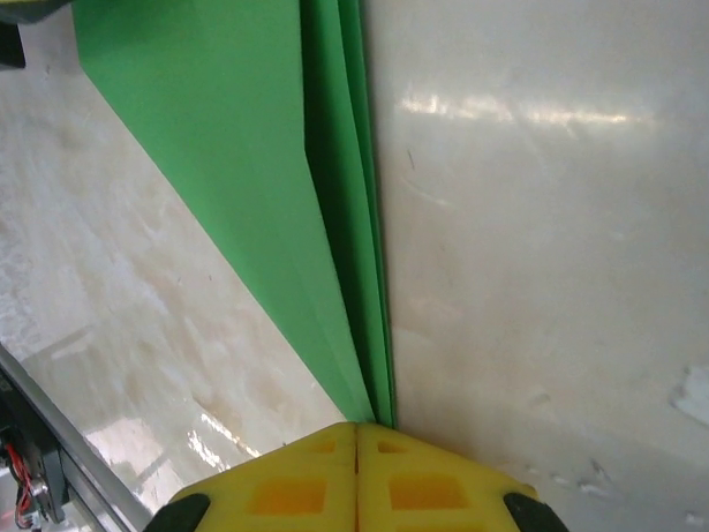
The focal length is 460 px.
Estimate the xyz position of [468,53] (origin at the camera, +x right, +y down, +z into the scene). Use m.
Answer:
(0.016, -0.029, 0.062)

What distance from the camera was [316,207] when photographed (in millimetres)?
81

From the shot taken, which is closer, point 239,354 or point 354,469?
point 354,469

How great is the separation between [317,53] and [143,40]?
0.059m

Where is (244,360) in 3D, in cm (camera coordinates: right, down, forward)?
(-2.8, 2.4, 11.6)

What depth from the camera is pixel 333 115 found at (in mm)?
75

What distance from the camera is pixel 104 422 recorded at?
0.208 m

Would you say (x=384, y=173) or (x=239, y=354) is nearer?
(x=384, y=173)

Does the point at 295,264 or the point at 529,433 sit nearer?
the point at 529,433

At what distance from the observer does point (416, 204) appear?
0.073m

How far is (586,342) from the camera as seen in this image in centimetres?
6.1

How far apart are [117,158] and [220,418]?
0.275 feet

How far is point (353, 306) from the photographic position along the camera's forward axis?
0.083 m

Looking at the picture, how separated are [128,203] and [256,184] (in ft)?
0.219

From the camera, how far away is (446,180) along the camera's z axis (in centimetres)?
6.9

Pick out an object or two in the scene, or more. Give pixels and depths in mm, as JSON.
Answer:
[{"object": "green sheet", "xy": [205, 120], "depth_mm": 100}]

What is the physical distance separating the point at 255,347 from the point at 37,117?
137 millimetres

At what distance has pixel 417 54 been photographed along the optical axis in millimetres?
67
